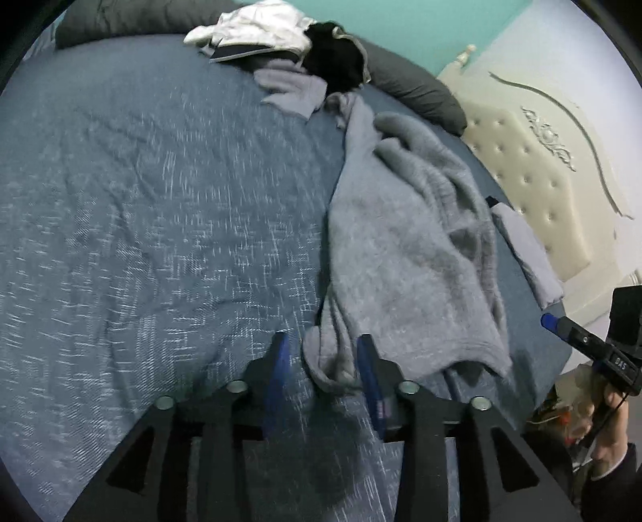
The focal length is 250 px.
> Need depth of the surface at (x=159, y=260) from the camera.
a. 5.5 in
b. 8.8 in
a
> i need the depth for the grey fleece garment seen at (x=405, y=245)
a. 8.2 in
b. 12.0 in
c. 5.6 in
a
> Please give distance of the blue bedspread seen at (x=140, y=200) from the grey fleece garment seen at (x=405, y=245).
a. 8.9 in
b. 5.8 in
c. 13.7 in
a
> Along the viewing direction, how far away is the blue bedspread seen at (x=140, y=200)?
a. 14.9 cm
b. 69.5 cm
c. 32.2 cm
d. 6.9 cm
a
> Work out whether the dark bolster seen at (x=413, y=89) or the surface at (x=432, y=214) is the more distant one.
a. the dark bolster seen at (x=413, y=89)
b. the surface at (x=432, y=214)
a
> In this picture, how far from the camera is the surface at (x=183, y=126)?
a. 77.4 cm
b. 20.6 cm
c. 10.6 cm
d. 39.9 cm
b
